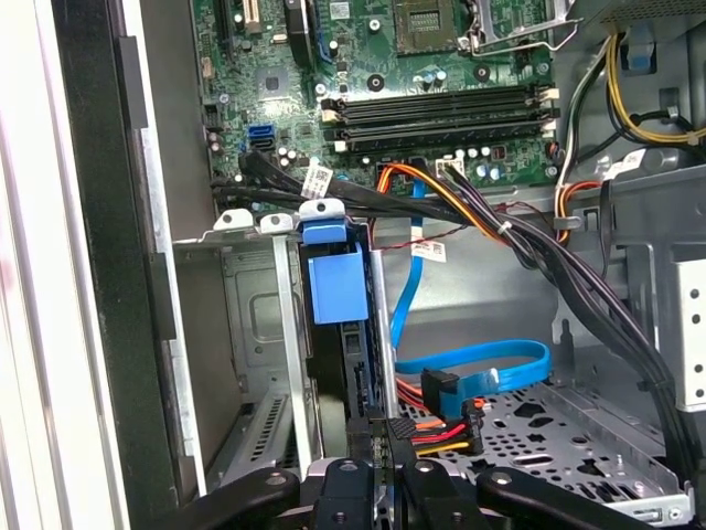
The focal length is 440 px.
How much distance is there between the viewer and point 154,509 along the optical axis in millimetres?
159

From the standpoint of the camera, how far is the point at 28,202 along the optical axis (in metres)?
0.32

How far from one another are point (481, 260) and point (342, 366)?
0.630 ft

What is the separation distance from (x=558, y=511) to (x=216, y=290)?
0.823 ft

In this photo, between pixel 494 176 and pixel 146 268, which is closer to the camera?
pixel 146 268

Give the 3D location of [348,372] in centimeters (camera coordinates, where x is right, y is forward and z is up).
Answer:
(-0.1, 17.9, -4.2)

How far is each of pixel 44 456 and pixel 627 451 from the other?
0.40 m

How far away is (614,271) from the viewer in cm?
26.3

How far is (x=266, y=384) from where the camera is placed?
0.33 meters

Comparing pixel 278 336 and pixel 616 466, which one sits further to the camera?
pixel 278 336

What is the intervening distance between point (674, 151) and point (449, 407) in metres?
0.25

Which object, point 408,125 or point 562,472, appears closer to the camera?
point 562,472

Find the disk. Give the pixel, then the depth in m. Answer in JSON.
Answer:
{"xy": [337, 295], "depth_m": 0.172}

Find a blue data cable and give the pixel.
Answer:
[514, 378]

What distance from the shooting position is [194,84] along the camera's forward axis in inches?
11.46

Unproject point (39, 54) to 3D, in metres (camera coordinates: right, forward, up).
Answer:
(-0.229, 0.318, 0.158)

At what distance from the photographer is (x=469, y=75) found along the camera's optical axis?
12.14 inches

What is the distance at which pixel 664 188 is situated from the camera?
0.22 metres

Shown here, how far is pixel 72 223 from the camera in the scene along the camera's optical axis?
32.5 cm

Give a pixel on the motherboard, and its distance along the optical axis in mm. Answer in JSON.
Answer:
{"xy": [441, 110], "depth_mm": 304}
